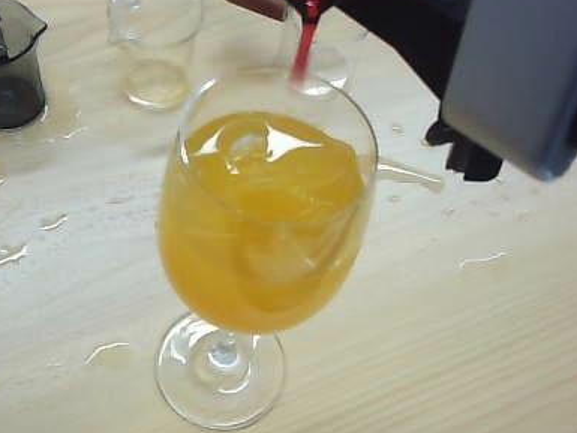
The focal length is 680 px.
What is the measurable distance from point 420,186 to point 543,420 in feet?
0.55

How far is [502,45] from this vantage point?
11.2 cm

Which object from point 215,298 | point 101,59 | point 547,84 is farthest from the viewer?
point 101,59

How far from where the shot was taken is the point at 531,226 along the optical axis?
0.47 m

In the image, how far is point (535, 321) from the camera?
431 mm

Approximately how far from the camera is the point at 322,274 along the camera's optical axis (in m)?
0.23

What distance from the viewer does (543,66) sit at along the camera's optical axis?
10.9 cm

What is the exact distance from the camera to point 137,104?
18.58 inches

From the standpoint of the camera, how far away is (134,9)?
457 mm

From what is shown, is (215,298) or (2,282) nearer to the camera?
(215,298)

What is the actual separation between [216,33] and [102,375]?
0.912 ft

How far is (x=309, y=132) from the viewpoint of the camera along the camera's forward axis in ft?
0.80

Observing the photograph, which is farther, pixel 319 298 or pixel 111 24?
pixel 111 24

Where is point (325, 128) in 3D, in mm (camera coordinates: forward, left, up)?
(242, -13, 31)

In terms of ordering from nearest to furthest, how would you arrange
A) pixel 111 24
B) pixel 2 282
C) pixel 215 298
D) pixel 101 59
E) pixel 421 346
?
pixel 215 298 → pixel 2 282 → pixel 421 346 → pixel 111 24 → pixel 101 59

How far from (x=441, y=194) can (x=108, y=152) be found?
225 millimetres

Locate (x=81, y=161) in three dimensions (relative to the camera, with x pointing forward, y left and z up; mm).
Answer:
(439, 135, 36)

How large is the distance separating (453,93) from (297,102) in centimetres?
12.2

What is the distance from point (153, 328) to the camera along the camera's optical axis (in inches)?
15.15

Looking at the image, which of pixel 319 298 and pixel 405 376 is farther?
pixel 405 376

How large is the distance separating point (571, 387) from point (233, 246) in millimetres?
284

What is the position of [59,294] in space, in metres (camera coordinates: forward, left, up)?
(0.386, 0.133, -0.045)

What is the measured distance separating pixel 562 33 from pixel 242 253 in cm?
13.1
